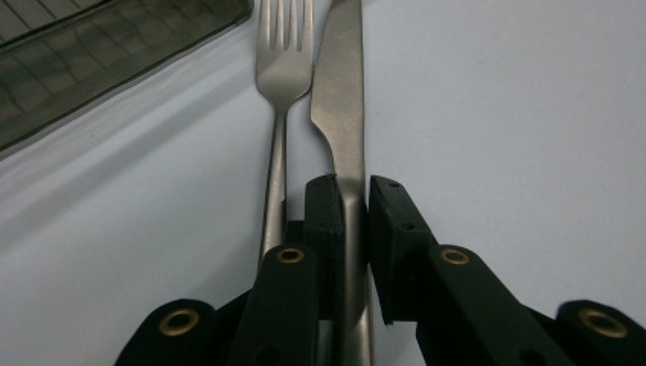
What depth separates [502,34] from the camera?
16.2 centimetres

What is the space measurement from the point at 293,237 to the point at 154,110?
0.086 m

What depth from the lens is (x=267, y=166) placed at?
12.0cm

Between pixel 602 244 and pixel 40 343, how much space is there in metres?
0.182

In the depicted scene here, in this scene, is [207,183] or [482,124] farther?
[482,124]

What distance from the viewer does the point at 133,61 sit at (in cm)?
12.4

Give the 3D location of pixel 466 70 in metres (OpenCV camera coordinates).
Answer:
(0.065, -0.051, 0.150)

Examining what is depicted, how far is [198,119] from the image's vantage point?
12.8cm

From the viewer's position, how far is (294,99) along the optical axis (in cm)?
13.1

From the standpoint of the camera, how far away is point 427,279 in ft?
0.223

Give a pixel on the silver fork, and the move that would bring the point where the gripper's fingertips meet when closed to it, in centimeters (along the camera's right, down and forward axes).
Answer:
[281, 75], offset (-2.7, -5.2, 2.3)

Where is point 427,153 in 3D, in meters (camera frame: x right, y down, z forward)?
(0.040, -0.012, 0.128)

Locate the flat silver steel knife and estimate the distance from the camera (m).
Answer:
[342, 98], 0.118 m

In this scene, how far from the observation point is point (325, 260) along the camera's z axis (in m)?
0.076

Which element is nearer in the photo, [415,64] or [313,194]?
[313,194]

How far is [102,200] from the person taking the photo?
0.111m

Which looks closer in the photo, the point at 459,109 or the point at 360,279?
the point at 360,279

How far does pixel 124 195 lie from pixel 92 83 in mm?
44
